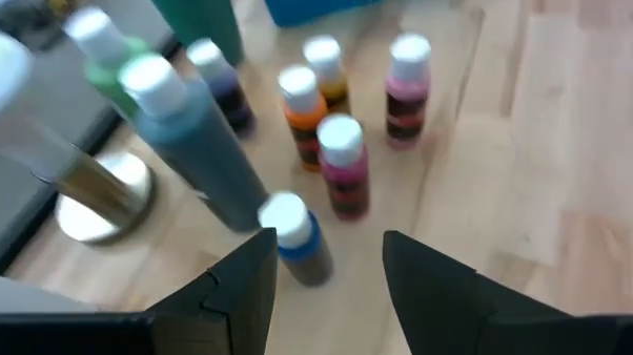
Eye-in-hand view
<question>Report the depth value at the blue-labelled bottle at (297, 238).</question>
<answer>Approx. 19.6 cm</answer>
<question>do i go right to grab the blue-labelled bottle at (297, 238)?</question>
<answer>No</answer>
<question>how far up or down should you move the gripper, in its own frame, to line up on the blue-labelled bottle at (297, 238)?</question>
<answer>Down by 4.1 cm</answer>
